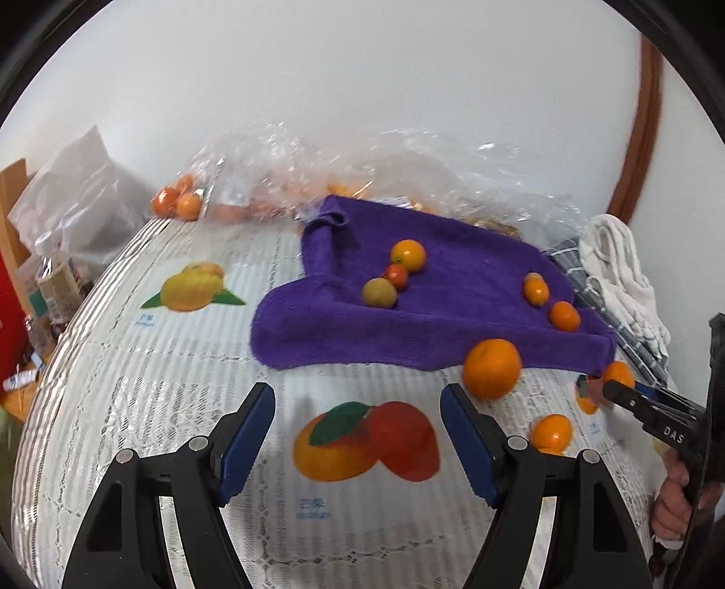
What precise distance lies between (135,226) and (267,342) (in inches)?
15.31

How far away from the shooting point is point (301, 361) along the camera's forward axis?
0.168 m

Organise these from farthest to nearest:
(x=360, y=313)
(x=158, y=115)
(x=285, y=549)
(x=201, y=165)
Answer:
(x=158, y=115) → (x=201, y=165) → (x=360, y=313) → (x=285, y=549)

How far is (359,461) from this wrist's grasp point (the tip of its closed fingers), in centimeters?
4.3

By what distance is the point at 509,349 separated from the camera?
0.544 ft

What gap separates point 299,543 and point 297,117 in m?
0.469

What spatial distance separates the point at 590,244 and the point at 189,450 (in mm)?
618

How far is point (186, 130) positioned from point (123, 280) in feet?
0.970

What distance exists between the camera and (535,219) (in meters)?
0.346

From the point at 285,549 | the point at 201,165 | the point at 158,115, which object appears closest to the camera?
the point at 285,549

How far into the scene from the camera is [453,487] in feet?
0.419

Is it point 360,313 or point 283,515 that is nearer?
point 283,515

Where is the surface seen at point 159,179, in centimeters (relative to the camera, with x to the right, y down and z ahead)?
(-34.4, -23.5, 35.1)

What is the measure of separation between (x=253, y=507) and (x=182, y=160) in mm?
484

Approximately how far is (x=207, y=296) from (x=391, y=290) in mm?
145

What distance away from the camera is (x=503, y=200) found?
364 mm

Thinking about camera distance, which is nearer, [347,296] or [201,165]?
[347,296]

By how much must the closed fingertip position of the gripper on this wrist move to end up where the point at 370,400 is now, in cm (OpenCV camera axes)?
(0.8, 1.7, 3.3)

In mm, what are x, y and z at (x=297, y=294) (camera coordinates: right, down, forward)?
(-37, -12, 165)

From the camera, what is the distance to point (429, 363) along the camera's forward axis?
18.4cm

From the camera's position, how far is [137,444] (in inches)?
4.04

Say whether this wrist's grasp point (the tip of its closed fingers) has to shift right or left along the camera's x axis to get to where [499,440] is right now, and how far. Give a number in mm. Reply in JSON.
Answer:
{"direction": "right", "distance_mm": 44}

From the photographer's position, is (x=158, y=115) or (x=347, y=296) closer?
(x=347, y=296)

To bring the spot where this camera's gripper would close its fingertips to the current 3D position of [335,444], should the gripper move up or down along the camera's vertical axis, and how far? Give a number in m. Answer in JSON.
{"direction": "down", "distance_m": 0.035}

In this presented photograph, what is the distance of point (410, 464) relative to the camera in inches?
5.35

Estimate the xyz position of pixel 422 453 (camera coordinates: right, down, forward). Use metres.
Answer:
(0.037, 0.079, 0.142)

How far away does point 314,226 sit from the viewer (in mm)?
236
